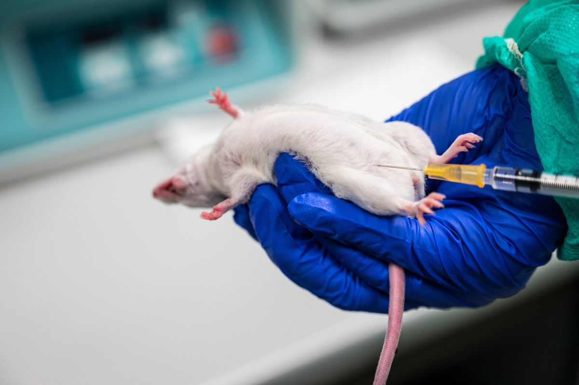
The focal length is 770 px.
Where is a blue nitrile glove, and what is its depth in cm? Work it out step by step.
Location: (448, 238)
Edges: (276, 263), (540, 168)
Apparent size = √((540 − 276)² + (263 − 168)²) = 281 px
Actual size ≈ 9.0 cm
Distance from the camera = focal length × actual size / apparent size = 770 × 9.0 / 281 = 24.7 cm
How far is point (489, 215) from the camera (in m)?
0.239
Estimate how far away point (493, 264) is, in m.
0.237
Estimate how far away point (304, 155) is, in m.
0.245
